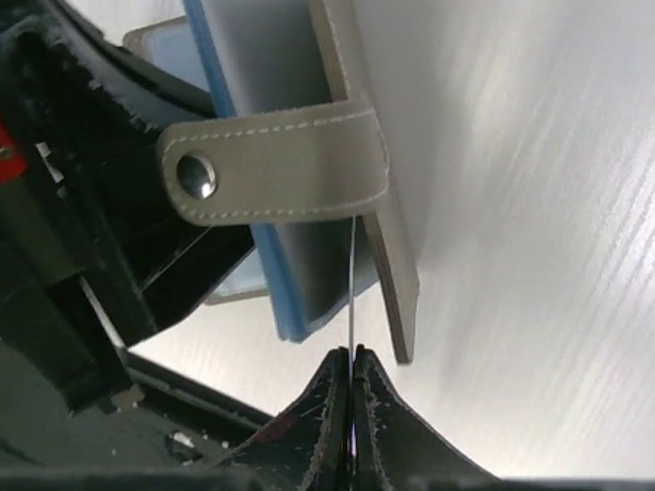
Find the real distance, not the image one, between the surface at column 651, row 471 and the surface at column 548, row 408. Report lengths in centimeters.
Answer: approx. 4.4 cm
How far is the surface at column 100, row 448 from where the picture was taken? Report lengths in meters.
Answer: approx. 0.275 m
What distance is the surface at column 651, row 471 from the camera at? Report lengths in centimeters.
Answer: approx. 19.4 cm
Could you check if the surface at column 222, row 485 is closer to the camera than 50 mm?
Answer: yes
